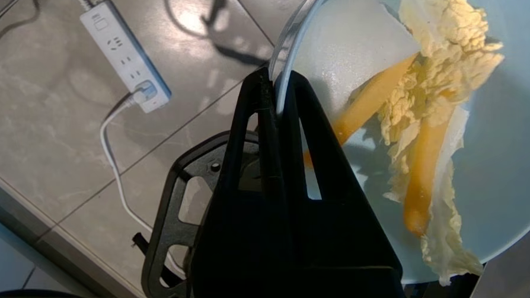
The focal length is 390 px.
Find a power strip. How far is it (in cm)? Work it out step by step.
Position in the image: (102, 21)
Edges: (93, 6), (161, 106)
Size in the image = sqrt((161 - 93)^2 + (106 - 6)^2) = 121 px
Physical size ≈ 21.5 cm
Distance = focal length * physical size / size in the image = 390 * 21.5 / 121 = 69.3 cm
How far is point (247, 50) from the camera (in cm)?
74.7
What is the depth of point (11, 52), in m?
0.717
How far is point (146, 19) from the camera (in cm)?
71.4
